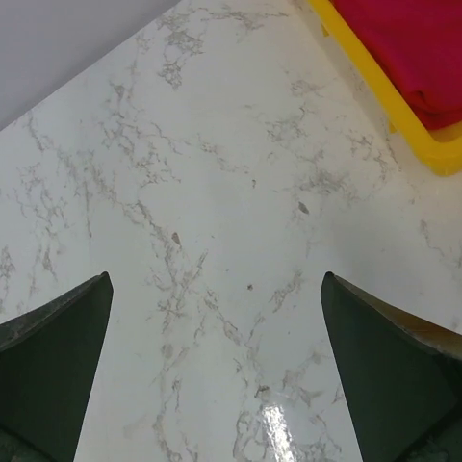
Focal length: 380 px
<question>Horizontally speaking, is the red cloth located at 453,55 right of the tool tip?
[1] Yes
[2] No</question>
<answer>1</answer>
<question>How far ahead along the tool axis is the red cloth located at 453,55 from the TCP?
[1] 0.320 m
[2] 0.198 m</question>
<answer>2</answer>
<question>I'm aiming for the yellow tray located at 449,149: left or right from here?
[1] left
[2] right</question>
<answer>2</answer>
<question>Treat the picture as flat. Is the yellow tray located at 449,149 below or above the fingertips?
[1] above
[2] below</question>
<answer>1</answer>
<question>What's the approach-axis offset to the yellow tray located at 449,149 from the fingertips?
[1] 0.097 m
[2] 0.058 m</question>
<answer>1</answer>
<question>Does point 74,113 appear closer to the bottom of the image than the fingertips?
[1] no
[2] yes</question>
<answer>1</answer>
